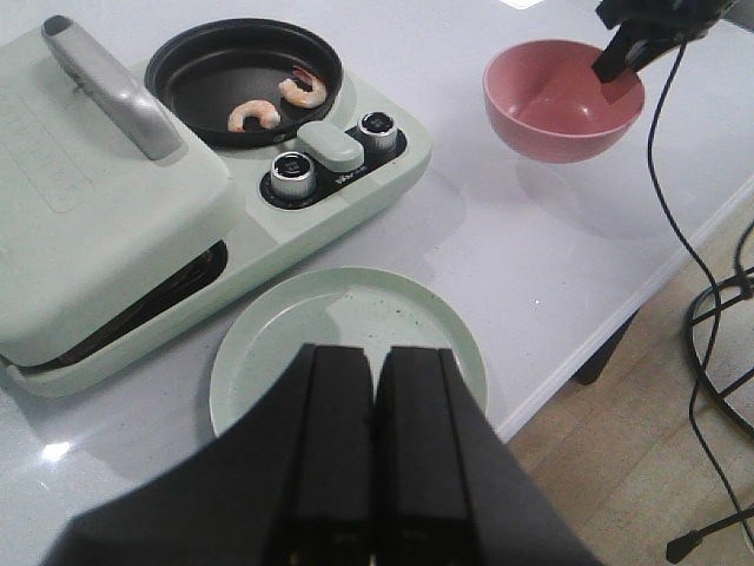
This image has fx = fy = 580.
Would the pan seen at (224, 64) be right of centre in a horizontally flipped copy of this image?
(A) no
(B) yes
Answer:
B
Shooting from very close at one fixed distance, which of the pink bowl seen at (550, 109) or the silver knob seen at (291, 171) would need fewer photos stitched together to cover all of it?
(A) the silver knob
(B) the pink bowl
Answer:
A
